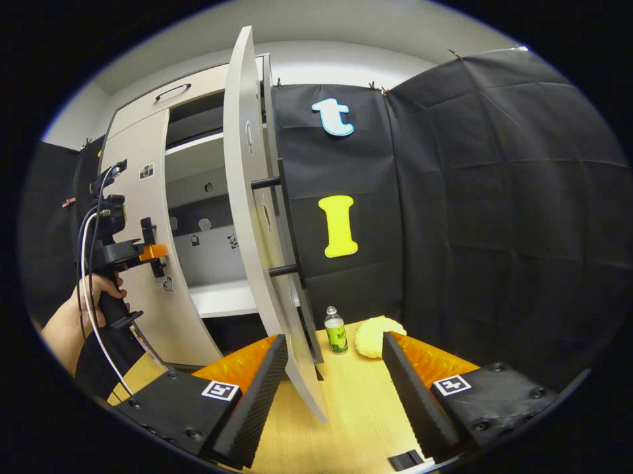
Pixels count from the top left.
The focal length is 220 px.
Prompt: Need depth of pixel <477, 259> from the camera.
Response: Maybe 56.3 cm.

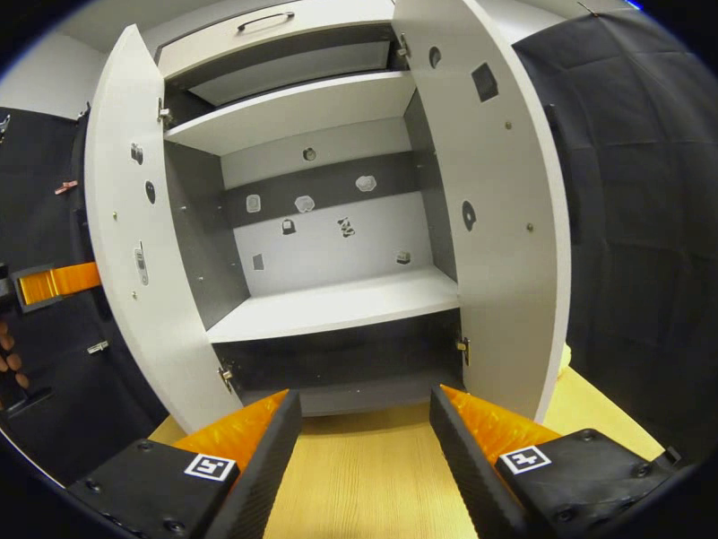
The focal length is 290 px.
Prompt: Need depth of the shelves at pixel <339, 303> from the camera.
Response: Maybe 57.4 cm.

